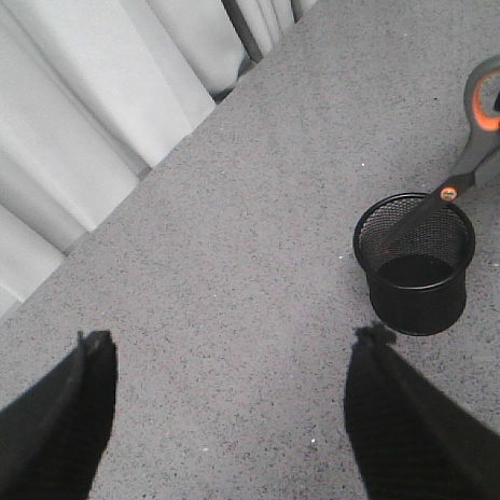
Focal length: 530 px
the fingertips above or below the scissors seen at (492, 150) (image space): below
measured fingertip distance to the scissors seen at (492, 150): 0.30m
